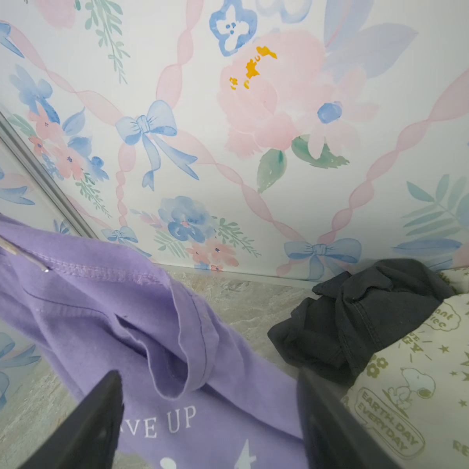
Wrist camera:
Aligning the TCP with the cloth at (371,306) requires a shift to the right.
The cloth at (371,306) lies ahead of the gripper tips, along the gripper axis, by 23.5 centimeters.
